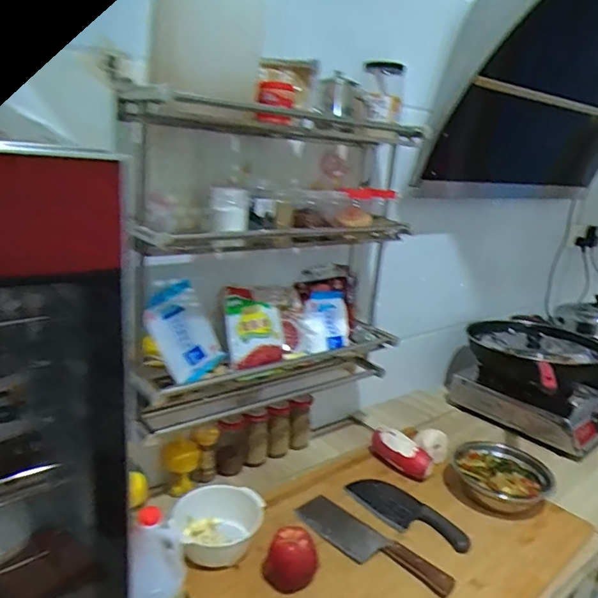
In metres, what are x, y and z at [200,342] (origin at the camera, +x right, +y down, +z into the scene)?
(-0.177, 0.077, 0.893)

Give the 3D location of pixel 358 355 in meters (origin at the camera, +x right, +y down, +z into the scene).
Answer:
(0.138, 0.132, 1.163)

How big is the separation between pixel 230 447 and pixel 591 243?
145.8 centimetres

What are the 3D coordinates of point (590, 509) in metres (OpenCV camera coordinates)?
(0.589, 0.426, 1.010)

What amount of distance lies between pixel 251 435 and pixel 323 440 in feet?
0.741

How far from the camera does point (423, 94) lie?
1.153 m

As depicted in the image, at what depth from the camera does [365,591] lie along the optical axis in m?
0.771

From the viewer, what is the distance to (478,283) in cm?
166.5

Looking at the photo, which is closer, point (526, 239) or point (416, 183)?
point (416, 183)

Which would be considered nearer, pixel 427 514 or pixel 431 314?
pixel 427 514

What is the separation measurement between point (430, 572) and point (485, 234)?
3.673 feet

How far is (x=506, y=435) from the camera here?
4.139ft

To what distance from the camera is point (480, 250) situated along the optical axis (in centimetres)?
162.3

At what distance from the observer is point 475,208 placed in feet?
5.110

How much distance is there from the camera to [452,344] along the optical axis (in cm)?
173.2

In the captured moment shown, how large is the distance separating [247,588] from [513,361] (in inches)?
34.69

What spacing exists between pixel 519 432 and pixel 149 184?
1.064 meters

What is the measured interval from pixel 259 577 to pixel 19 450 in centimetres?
40.3

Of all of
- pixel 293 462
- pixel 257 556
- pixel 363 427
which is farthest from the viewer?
pixel 363 427

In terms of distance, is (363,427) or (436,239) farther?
(436,239)

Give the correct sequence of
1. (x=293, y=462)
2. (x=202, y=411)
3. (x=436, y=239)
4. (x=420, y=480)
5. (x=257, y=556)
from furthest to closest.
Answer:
(x=436, y=239) → (x=293, y=462) → (x=420, y=480) → (x=202, y=411) → (x=257, y=556)

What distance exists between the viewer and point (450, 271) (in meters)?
1.626

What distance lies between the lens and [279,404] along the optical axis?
102.1 cm
